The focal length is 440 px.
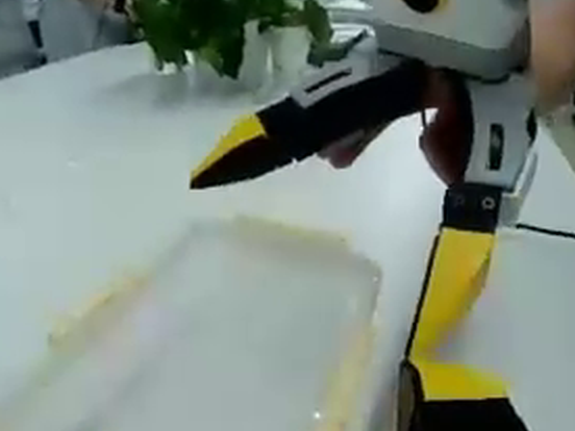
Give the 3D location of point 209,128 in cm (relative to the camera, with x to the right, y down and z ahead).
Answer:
(-10.4, -11.7, 58.0)

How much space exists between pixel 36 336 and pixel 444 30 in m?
0.285

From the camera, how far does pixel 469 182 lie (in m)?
0.163

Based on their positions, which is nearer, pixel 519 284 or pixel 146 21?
pixel 519 284

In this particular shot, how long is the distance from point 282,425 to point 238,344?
63 millimetres

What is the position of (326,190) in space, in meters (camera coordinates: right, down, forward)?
(0.037, -0.024, 0.428)

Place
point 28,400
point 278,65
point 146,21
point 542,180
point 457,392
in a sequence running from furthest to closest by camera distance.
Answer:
point 278,65 → point 146,21 → point 542,180 → point 28,400 → point 457,392

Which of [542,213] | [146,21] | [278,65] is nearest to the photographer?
[542,213]

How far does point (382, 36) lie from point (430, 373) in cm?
17.3

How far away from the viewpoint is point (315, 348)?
0.253 metres

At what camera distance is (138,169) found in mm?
455

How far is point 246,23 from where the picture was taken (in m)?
0.677

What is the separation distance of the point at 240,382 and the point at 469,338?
144 millimetres

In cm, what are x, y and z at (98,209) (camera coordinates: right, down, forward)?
(-17.2, -0.3, 38.0)

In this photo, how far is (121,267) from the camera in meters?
0.309

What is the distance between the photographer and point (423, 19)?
0.187 metres

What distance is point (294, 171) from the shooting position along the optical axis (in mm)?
462

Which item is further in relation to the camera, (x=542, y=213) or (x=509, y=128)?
(x=542, y=213)

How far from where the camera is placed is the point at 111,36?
4.128ft

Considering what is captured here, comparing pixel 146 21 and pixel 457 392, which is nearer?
pixel 457 392

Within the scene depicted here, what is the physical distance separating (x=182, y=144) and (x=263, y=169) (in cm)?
31.6

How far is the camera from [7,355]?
21.9 cm

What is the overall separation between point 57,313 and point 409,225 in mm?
286
